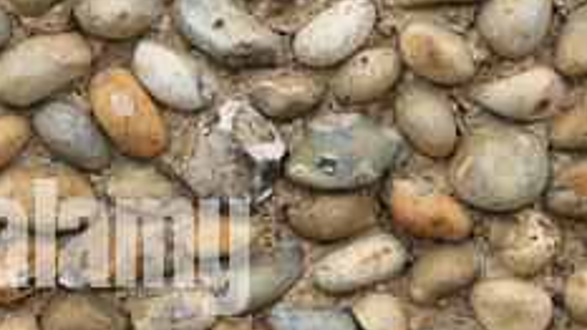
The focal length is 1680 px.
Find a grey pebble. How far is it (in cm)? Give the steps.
Position in the image: (343, 152)
Endpoints: (285, 167), (404, 142)
Size in the image = sqrt((404 - 285)^2 + (167 - 142)^2) = 122 px
True size ≈ 8.1 cm
Distance = focal length * true size / size in the image = 1680 * 8.1 / 122 = 111.5 cm
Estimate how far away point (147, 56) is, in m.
1.12
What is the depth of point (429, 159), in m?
1.13
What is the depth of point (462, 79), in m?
1.12
